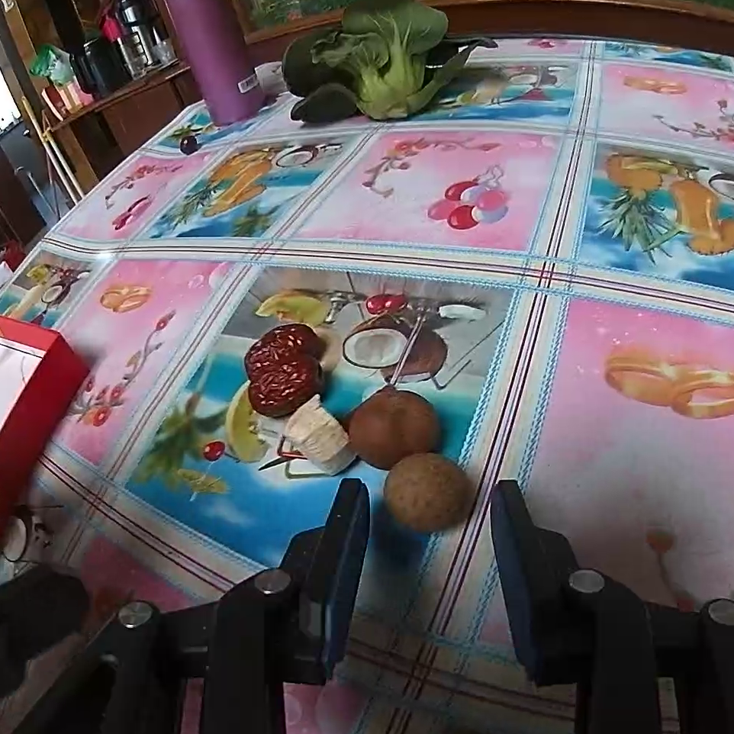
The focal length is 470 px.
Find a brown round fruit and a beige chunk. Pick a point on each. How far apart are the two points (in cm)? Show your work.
Brown round fruit: at (394, 427), depth ≈ 13.2 cm
Beige chunk: at (321, 439), depth ≈ 13.5 cm
Offset across the image ≈ 2.2 cm
Depth offset = 13.5 − 13.2 = 0.3 cm
Straight-line distance = √(offset across the image² + depth offset²) = √(2.2² + 0.3²) = 2.2 cm
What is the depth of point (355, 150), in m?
0.29
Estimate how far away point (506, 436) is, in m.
0.15
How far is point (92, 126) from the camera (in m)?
1.46
